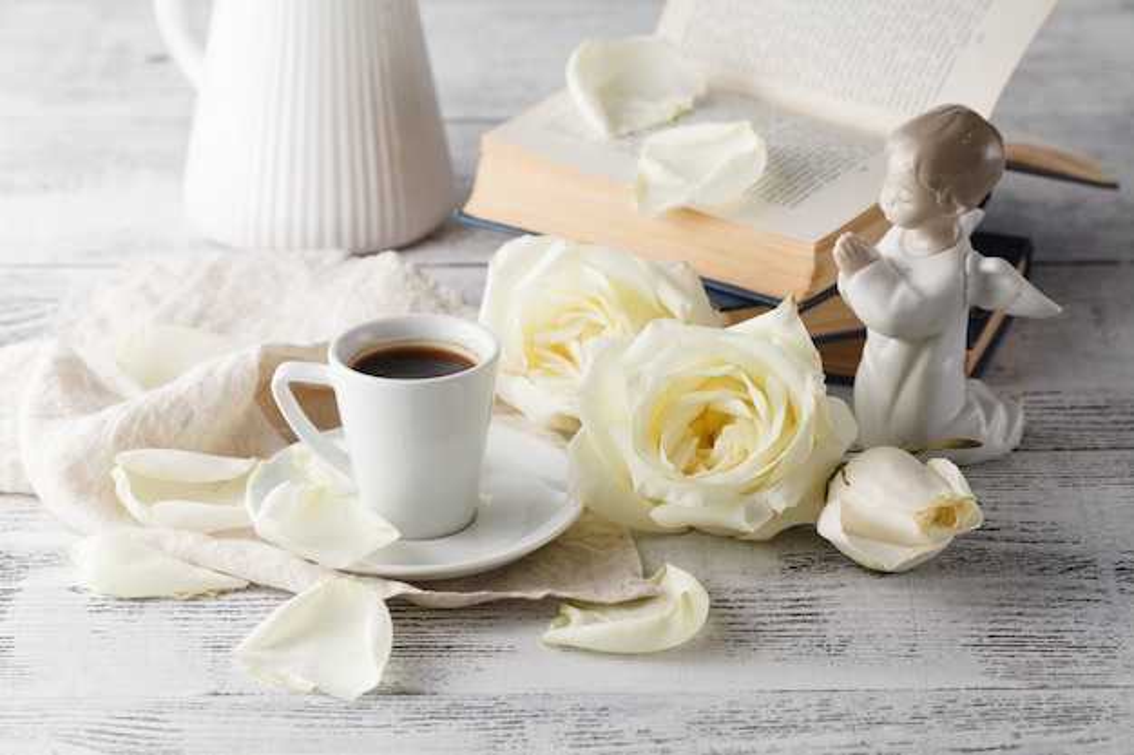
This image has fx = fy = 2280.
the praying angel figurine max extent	12.2 centimetres
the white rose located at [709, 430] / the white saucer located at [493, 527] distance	8.4 centimetres
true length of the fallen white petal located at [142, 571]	6.2 centimetres
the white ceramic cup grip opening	6.7 centimetres
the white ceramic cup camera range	78.1 centimetres
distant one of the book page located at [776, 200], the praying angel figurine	the book page
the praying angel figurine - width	7.9 centimetres
